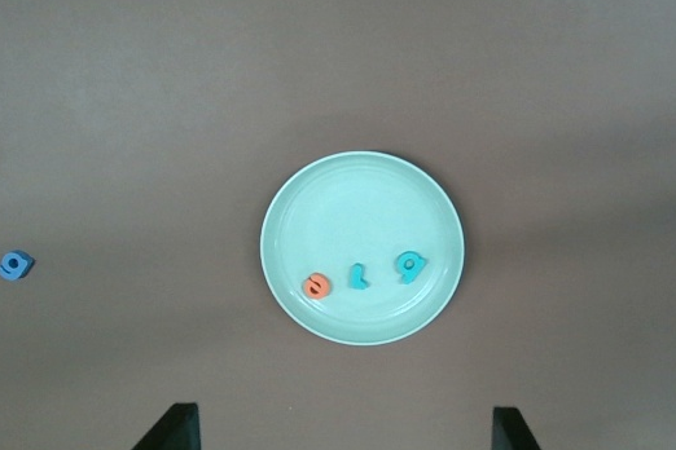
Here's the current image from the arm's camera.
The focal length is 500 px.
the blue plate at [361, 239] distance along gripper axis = 348 mm.
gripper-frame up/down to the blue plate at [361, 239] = 16 mm up.
